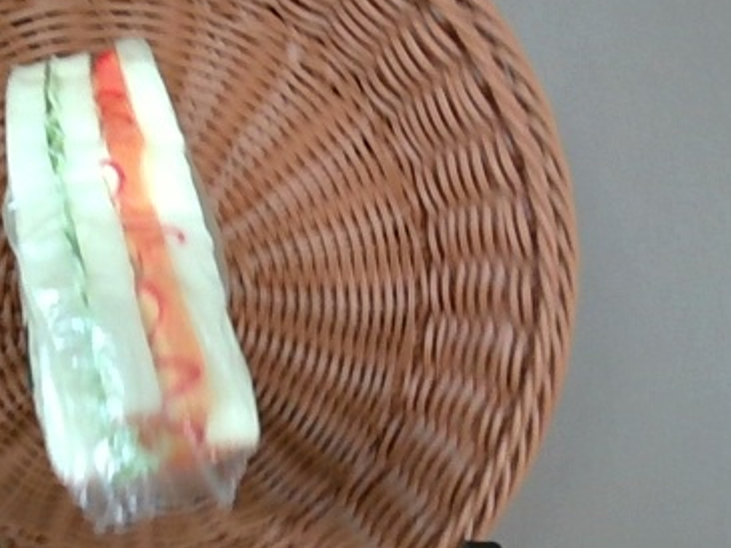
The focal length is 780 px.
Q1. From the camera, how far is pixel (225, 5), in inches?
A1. 10.5

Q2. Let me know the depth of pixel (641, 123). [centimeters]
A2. 32.2

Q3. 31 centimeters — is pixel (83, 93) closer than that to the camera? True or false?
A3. true

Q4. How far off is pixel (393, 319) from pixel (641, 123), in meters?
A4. 0.127

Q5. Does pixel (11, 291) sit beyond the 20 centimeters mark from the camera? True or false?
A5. true

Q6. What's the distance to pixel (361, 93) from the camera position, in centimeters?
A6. 28.5

